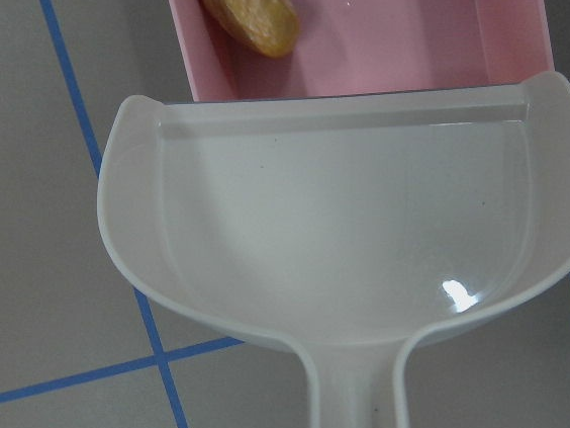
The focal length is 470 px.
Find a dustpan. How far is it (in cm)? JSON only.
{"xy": [344, 232], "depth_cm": 23.7}
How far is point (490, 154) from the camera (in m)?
0.247
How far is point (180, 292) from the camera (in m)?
0.208
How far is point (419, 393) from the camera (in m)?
0.449
